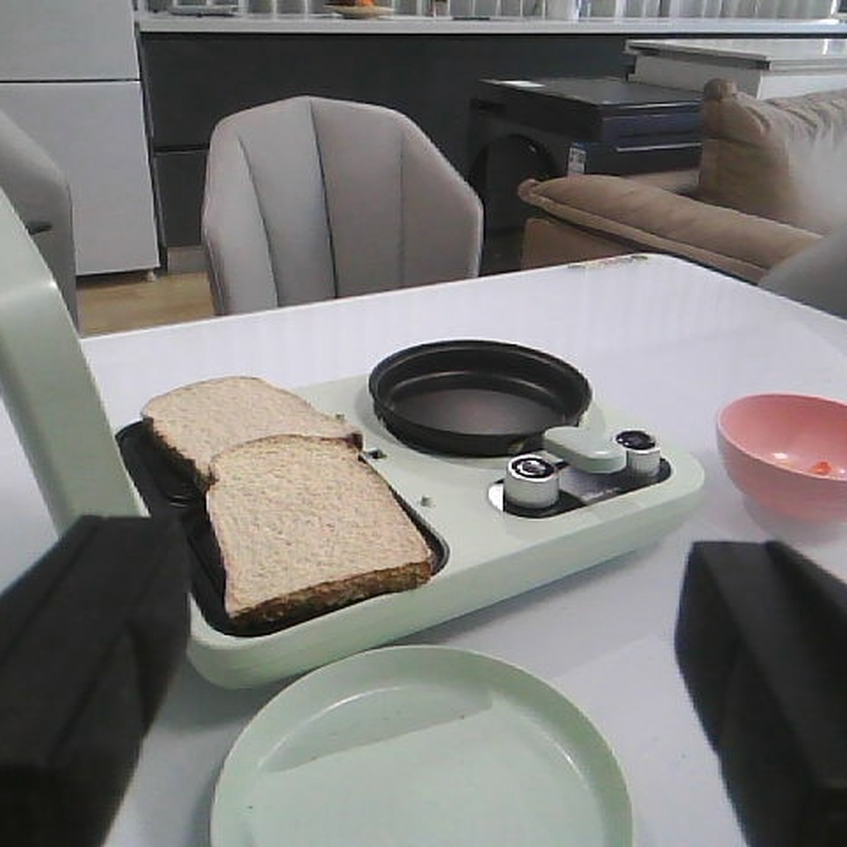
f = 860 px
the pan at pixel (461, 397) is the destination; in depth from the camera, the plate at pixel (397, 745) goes farther
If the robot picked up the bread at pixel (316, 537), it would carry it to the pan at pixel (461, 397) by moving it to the right in the frame.
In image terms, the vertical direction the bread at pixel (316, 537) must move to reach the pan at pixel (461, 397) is up.
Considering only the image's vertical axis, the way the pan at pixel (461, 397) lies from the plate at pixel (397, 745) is up.
